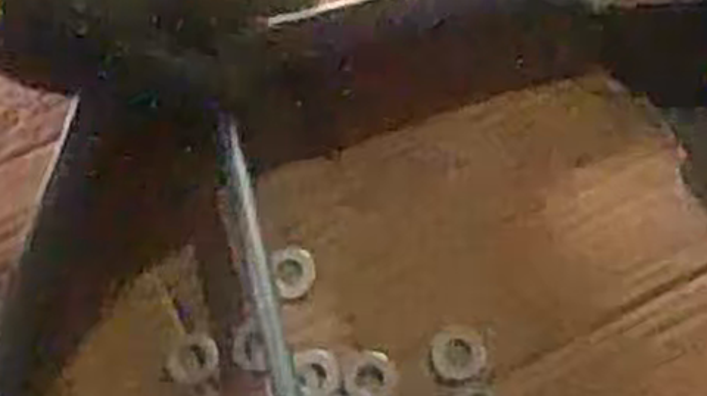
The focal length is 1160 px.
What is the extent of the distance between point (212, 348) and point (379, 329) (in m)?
0.08

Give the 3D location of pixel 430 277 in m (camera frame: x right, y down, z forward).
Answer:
(0.037, 0.038, 0.558)

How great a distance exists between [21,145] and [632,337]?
0.32m

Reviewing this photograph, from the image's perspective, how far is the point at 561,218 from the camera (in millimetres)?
559

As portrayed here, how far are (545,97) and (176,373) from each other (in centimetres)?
22.4

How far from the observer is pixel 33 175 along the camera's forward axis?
0.58 metres

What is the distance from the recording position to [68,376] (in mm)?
552

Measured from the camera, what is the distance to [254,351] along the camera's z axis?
0.54 m

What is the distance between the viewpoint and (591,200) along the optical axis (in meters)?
0.56

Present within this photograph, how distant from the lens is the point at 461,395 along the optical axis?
0.54m

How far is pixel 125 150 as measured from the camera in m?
0.55

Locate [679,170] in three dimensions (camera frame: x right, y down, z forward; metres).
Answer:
(0.158, -0.014, 0.565)

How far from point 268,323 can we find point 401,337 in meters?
0.06

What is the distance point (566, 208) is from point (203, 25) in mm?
194

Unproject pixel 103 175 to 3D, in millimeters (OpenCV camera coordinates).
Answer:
(-120, -11, 554)

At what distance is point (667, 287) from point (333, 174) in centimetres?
16.9

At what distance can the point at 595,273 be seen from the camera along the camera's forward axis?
55.3 centimetres

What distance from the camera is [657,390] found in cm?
53.8
